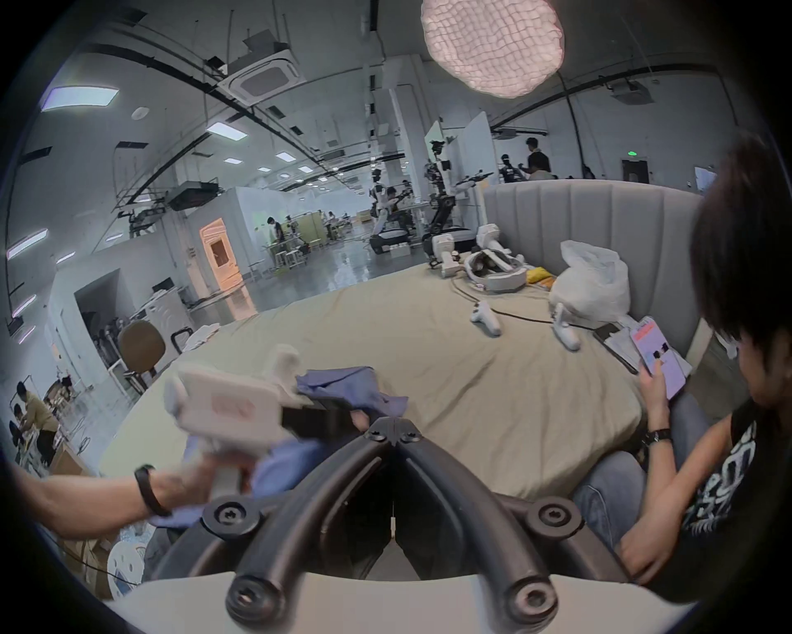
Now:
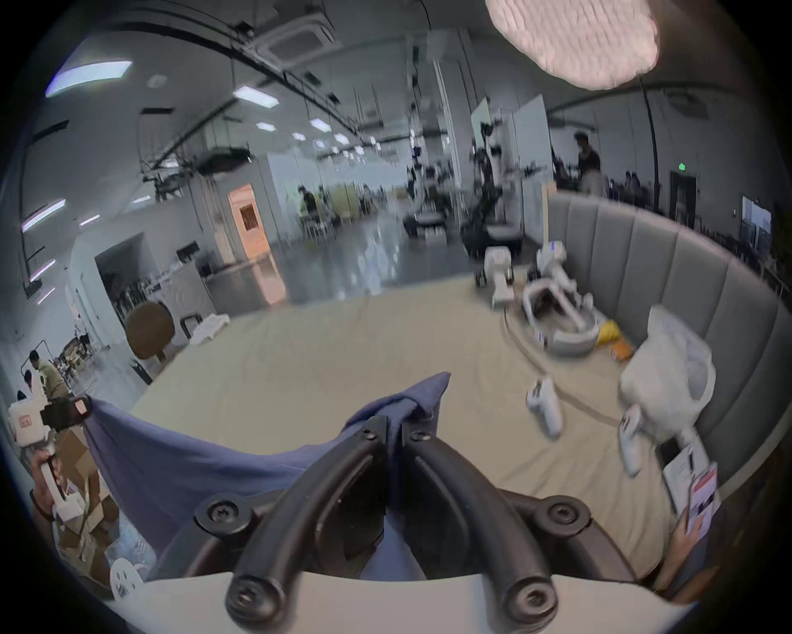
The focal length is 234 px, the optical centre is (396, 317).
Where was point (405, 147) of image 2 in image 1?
[366, 172]
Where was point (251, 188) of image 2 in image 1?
[222, 222]
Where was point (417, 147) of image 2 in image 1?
[377, 170]
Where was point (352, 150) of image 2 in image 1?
[315, 179]
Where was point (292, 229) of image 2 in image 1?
[263, 259]
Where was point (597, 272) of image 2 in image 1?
[524, 237]
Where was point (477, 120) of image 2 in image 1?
[429, 139]
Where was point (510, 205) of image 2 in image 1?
[467, 213]
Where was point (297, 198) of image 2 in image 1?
[266, 229]
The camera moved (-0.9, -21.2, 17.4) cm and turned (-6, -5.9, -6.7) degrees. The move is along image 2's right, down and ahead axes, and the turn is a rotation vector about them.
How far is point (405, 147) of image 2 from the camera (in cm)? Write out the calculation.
Same point in image 1: (366, 172)
Lens distortion: too large to triangulate
Depth by eye ≈ 576.1 cm
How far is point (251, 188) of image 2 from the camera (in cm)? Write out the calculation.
Same point in image 1: (222, 222)
Lens distortion: too large to triangulate
Depth by eye ≈ 556.7 cm
